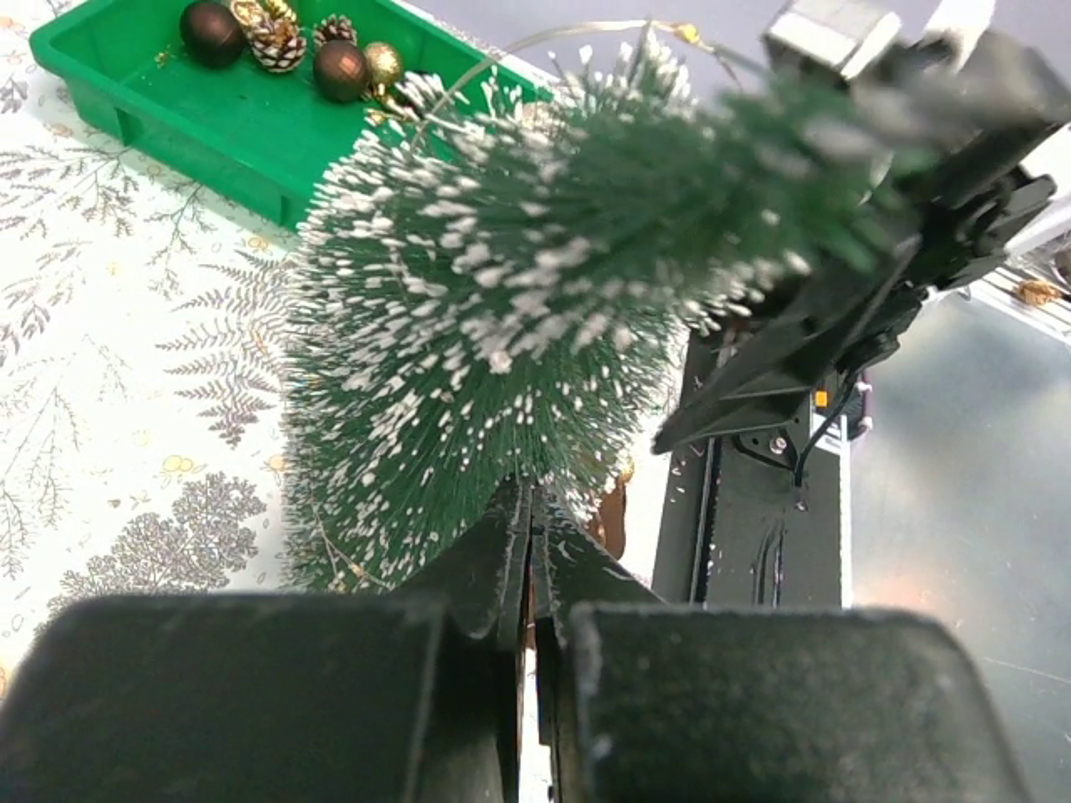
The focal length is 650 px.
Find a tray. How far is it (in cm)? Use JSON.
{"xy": [251, 132], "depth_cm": 52.8}
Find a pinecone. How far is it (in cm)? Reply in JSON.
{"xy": [276, 42], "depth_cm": 53.8}
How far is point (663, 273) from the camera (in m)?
0.131
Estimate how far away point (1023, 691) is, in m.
0.534
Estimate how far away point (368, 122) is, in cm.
56.9
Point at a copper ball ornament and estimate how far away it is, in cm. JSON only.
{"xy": [340, 67], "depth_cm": 54.6}
